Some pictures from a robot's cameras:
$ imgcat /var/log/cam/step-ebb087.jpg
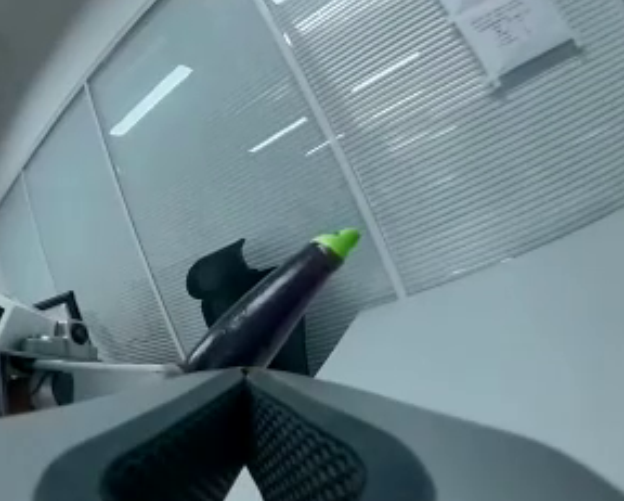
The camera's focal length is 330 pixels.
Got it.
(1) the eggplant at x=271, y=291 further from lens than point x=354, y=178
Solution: no
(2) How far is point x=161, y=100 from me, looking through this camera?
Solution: 137.1 centimeters
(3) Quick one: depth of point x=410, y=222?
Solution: 110.4 centimeters
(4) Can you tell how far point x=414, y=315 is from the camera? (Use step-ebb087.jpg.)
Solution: 93.8 centimeters
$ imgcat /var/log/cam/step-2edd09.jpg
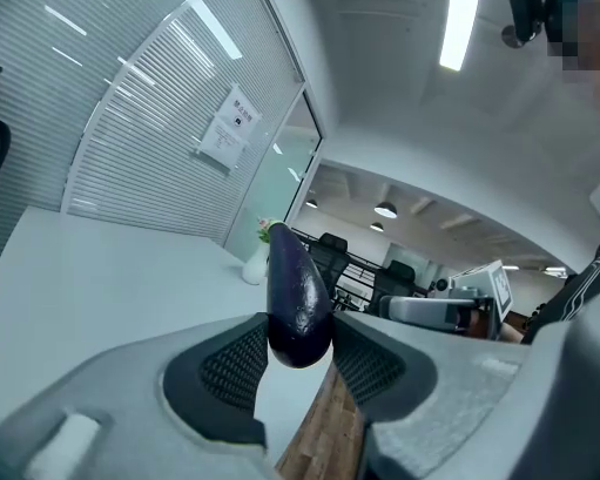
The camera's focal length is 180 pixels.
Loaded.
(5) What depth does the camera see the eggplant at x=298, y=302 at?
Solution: 10.4 centimeters
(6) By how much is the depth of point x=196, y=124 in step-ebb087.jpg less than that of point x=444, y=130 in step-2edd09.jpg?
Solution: 63.1 centimeters
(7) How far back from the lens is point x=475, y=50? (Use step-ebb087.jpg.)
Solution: 91.0 centimeters
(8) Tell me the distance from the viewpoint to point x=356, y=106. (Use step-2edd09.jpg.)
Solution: 242.6 centimeters
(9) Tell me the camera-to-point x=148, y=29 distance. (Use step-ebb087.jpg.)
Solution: 132.0 centimeters
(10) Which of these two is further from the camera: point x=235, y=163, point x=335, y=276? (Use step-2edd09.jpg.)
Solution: point x=335, y=276
